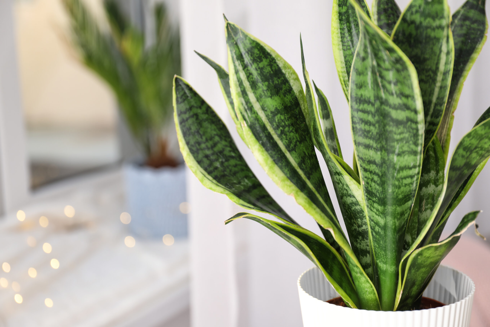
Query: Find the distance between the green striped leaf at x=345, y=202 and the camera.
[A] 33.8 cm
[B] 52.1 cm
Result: B
